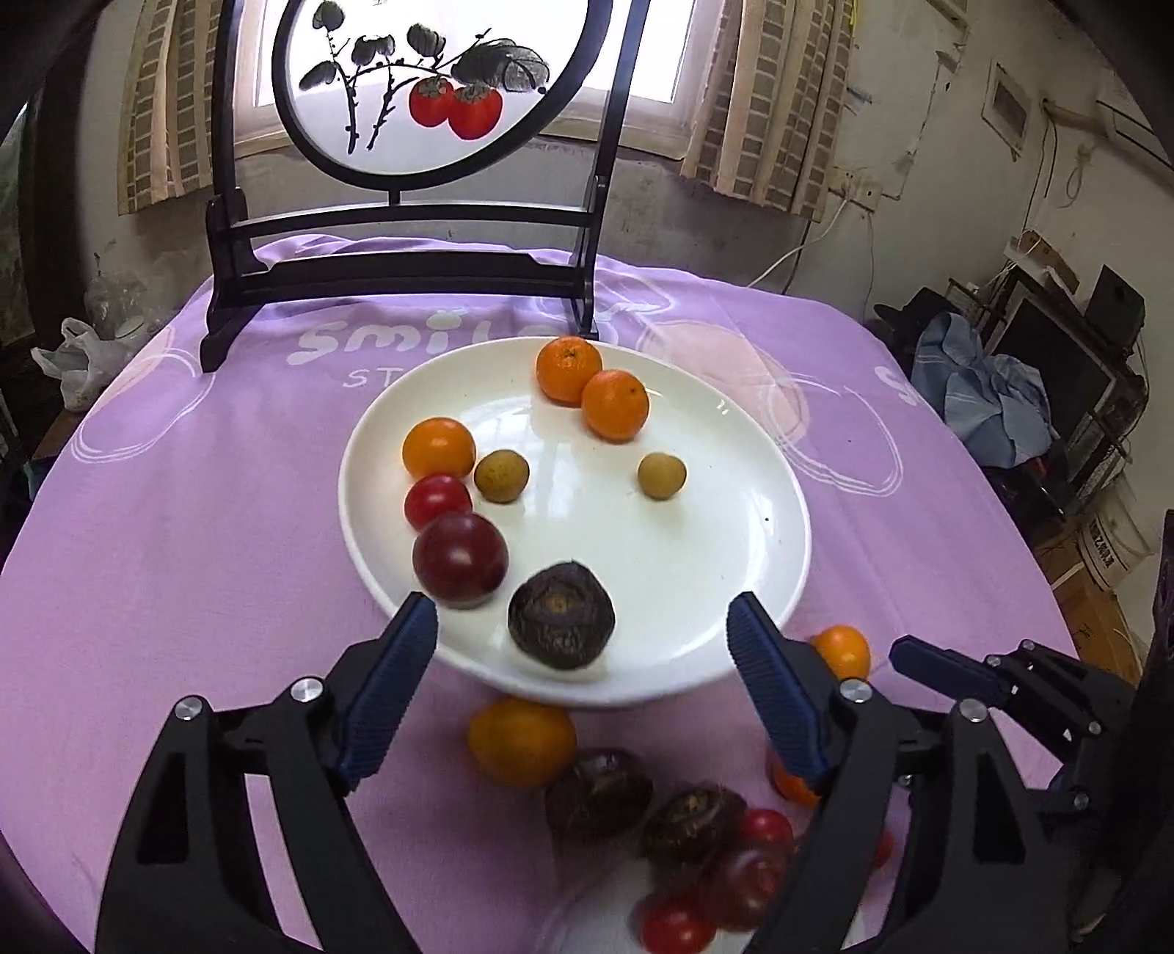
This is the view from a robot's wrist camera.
To make the small yellow-green fruit at (662,475)'s bounding box enclose the black framed screen as well, do you extend it on the left or right side?
left

If the dark wrinkled fruit at (562,615) gets picked up only if it is not closer to the camera than the black framed screen, does the dark wrinkled fruit at (562,615) get picked up?
no

Want the black framed screen farther from the image centre? Push it from which side, right or left?
right

Suppose someone insists the dark wrinkled fruit at (562,615) is not farther from the camera than the black framed screen. Are they wrong or right?
right

